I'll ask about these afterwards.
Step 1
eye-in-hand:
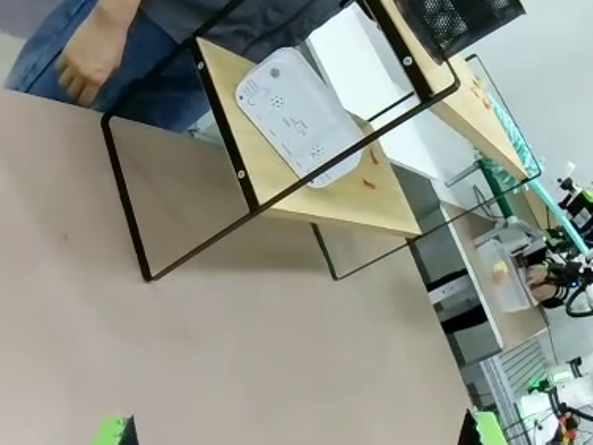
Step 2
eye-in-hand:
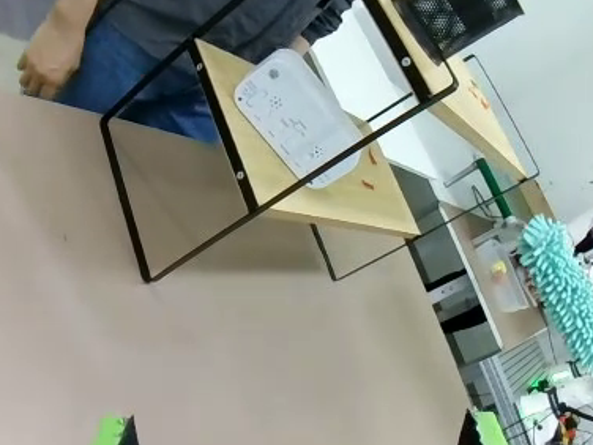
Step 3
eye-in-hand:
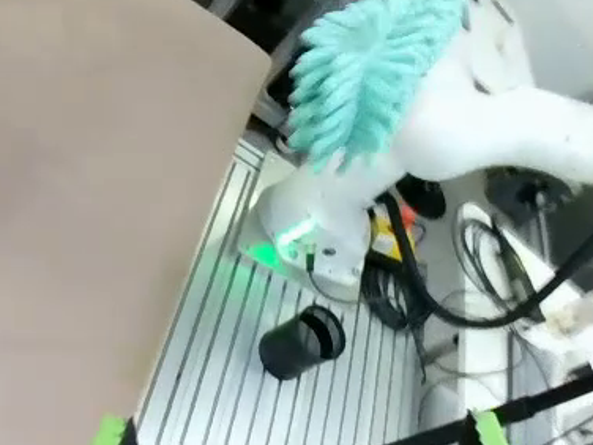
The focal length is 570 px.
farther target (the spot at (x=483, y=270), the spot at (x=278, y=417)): The spot at (x=483, y=270).
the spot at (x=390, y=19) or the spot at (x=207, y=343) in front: The spot at (x=390, y=19).
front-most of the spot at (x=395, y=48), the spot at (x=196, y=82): The spot at (x=395, y=48).
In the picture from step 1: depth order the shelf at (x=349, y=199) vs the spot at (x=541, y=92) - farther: The spot at (x=541, y=92).
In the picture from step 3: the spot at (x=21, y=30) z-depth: 646 millimetres.
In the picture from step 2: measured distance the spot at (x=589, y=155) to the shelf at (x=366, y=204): 3103 millimetres.
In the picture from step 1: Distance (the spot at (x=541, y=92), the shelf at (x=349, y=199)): 3247 millimetres.
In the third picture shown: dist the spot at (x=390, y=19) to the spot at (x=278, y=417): 578 millimetres.
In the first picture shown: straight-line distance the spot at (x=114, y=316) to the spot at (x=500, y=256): 1969 millimetres.
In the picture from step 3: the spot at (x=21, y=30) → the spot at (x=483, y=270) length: 890 millimetres.
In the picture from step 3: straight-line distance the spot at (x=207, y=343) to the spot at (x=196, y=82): 368 millimetres.
